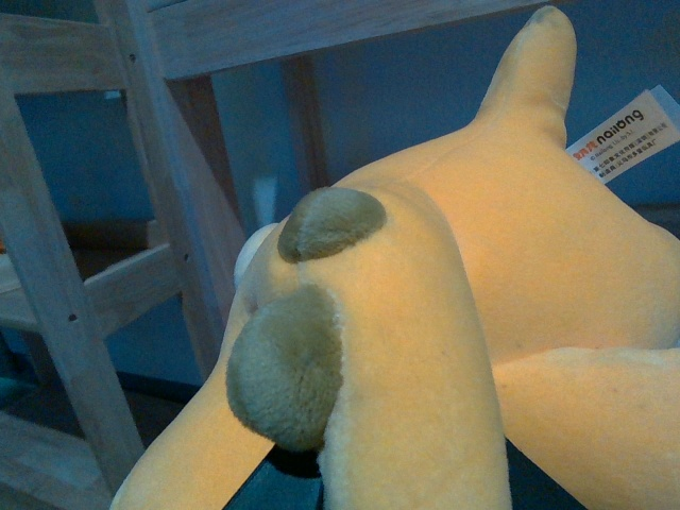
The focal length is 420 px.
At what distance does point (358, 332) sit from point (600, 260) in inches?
3.59

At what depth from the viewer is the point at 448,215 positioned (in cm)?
11.3

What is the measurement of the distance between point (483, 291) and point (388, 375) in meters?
0.05

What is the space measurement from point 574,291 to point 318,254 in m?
0.08

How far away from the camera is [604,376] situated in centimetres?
9.6

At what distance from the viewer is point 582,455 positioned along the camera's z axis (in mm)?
90

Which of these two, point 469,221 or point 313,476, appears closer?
point 313,476

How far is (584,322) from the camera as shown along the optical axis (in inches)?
4.45

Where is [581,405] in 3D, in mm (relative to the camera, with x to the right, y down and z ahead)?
(54, 33, 94)

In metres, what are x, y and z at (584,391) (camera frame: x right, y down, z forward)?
(0.056, 0.030, 0.095)

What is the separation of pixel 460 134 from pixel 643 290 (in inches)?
2.94

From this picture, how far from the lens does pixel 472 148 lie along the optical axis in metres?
0.14

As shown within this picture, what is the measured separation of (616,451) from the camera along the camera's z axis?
0.09 metres

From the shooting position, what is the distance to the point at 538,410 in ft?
0.31

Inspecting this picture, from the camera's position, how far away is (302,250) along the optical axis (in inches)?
2.79

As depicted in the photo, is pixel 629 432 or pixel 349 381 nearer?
pixel 349 381
